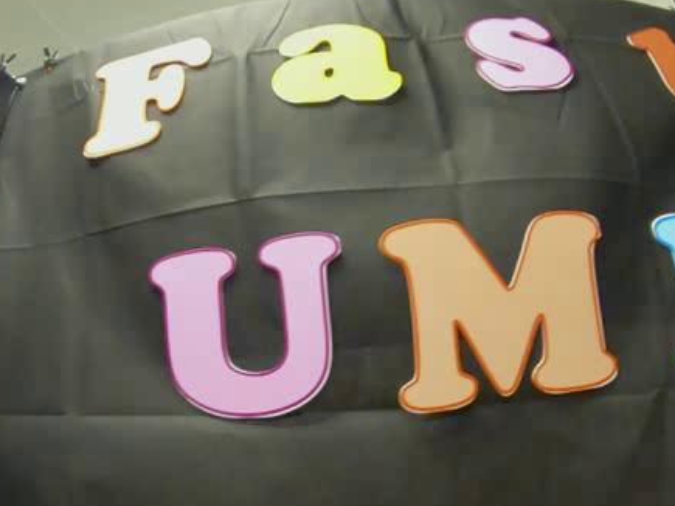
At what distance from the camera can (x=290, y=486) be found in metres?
0.617

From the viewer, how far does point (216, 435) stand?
653mm

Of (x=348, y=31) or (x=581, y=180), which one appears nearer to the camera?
(x=581, y=180)

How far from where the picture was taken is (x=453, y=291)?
69.4cm

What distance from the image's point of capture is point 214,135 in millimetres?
865

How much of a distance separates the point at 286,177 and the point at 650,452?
0.752 m

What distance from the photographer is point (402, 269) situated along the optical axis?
715 mm

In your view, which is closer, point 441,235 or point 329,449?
point 329,449

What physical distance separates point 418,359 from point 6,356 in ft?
2.382

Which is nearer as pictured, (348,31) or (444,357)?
(444,357)

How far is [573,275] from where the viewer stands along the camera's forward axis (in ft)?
2.244

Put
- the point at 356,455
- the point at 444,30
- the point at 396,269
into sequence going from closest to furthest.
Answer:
the point at 356,455 → the point at 396,269 → the point at 444,30

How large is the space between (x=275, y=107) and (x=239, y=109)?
0.068m

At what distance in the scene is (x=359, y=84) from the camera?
0.867m

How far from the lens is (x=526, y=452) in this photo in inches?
23.89

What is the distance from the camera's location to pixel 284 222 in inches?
30.40

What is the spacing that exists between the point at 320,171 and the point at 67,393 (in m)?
0.600

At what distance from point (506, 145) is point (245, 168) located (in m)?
0.438

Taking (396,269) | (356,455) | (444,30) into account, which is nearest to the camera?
(356,455)

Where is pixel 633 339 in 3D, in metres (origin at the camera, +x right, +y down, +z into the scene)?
(0.455, 0.113, 0.643)

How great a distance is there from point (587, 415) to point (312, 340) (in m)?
0.426

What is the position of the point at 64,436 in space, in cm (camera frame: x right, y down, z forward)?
(-45.1, 32.8, 66.4)

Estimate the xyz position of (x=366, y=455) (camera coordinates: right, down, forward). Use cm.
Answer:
(4.8, 31.4, 62.5)
